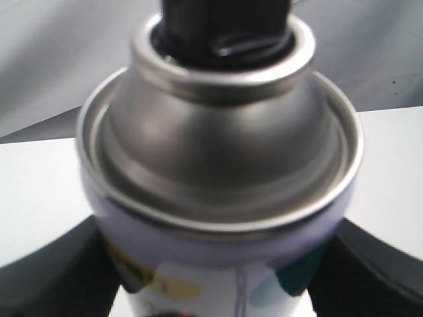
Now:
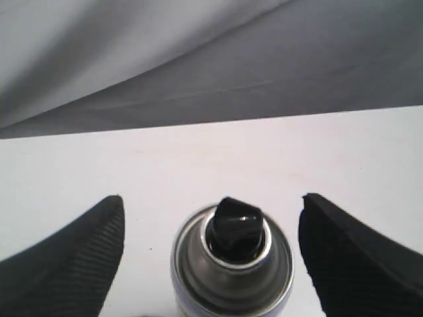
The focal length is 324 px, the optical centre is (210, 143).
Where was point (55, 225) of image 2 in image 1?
out of view
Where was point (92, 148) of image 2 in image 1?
[37, 157]
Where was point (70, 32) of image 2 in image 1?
[23, 52]
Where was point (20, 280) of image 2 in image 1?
on the gripper
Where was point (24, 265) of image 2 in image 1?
on the gripper
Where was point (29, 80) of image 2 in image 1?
out of view
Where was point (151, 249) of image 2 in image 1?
hidden
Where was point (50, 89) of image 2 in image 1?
[0, 114]
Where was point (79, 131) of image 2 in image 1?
hidden
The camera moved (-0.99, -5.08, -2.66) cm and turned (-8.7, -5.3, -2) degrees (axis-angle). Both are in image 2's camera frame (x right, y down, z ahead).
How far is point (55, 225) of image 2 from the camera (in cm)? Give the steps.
In image 1: out of view, so can't triangulate
Depth ~ 31.7 cm
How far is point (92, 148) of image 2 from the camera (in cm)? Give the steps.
In image 1: (37, 157)
Lens distortion: small
Corrected for the turn = (37, 157) rotated by (8.7, 5.3, 2) degrees = (73, 103)
Disparity in y = 103 - 148 = -45 px
Pixels from centre = 103 - 143 = -40 px
Depth = (focal length * move down - pixels from centre * move ahead) / disparity = (324 * (-5.08) - (-40) * (-2.66)) / (-45) = (-1645.92 - 106.4) / (-45) = -1752.32 / (-45) = 38.9 cm
